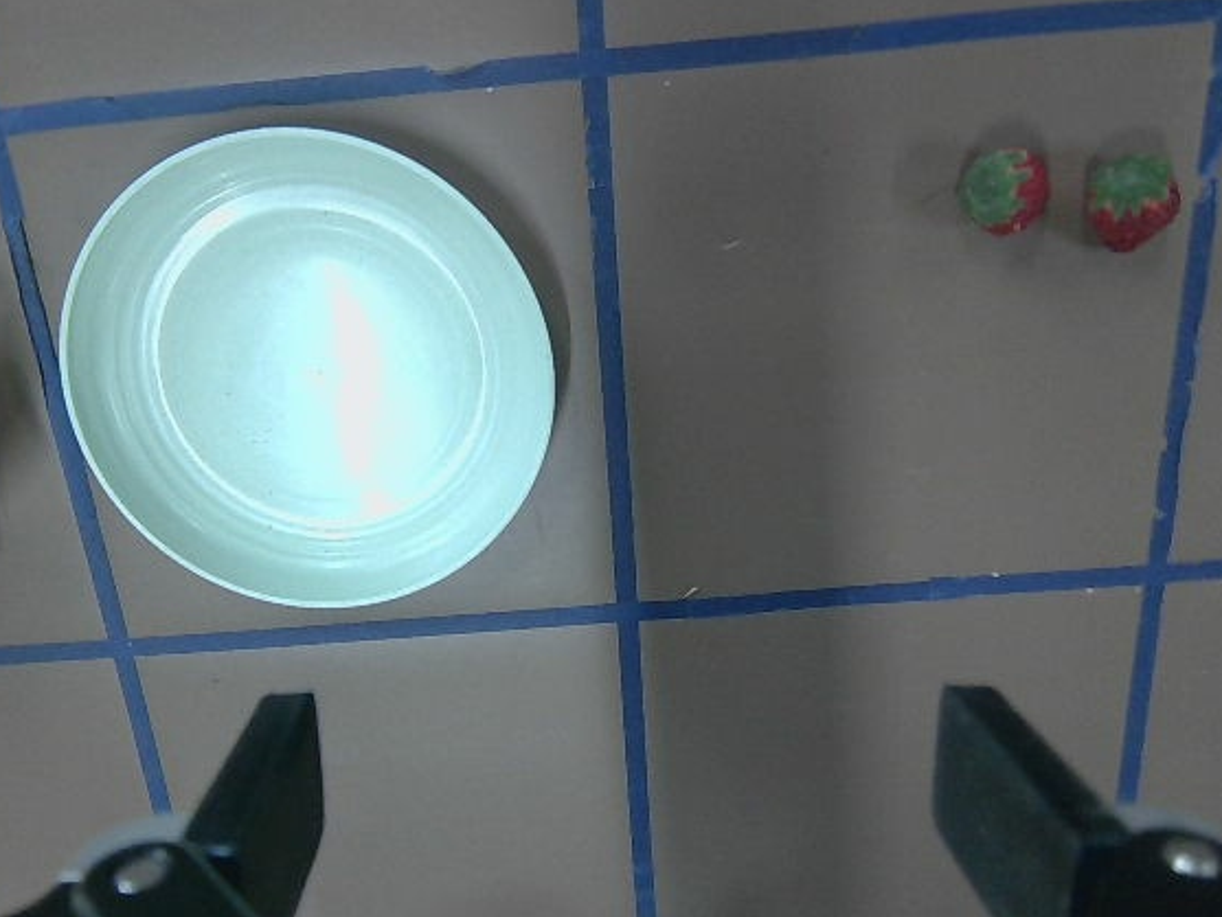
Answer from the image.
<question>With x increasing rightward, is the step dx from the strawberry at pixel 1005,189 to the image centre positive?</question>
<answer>No</answer>
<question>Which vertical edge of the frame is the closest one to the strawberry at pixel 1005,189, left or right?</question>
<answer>Right</answer>
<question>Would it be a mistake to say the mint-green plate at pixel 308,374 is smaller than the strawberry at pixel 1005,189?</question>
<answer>Yes</answer>
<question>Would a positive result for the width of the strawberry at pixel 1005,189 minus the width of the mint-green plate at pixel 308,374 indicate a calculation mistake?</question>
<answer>Yes</answer>
